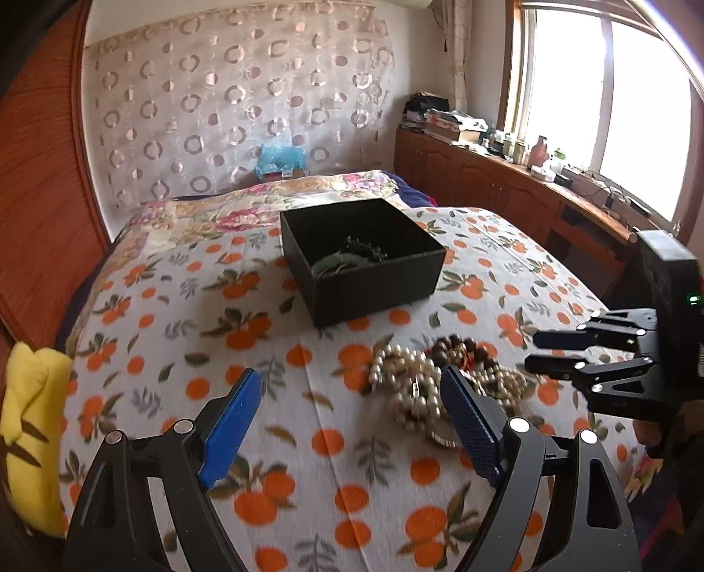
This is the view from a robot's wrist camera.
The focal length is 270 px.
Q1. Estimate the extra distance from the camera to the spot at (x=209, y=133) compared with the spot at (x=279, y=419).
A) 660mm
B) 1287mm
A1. B

